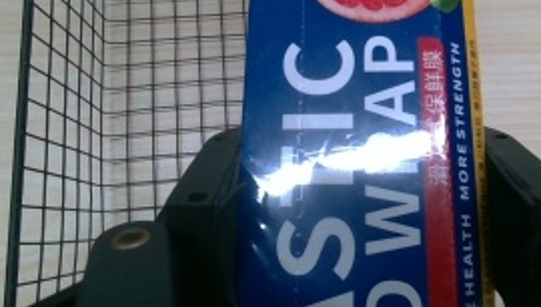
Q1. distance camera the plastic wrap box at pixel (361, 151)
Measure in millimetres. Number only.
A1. 79

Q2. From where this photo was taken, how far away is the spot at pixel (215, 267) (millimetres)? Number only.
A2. 74

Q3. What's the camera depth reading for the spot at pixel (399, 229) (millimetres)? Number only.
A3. 76

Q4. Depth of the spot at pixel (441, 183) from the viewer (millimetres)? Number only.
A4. 77

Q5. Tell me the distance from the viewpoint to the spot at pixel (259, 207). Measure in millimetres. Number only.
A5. 80

